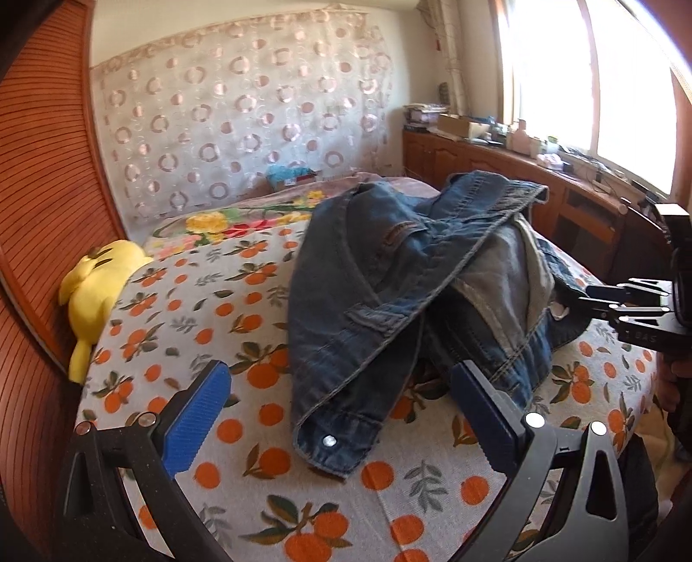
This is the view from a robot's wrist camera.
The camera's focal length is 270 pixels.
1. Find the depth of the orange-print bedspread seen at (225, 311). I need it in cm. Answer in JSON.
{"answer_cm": 24.6}
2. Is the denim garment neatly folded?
No, it's rumpled
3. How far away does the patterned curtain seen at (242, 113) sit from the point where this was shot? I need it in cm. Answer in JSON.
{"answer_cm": 144.3}
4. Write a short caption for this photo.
A rumpled denim garment lies on a fruit-print cover in a bright bedroom, with gripper jaws in front of it.
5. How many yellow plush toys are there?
One
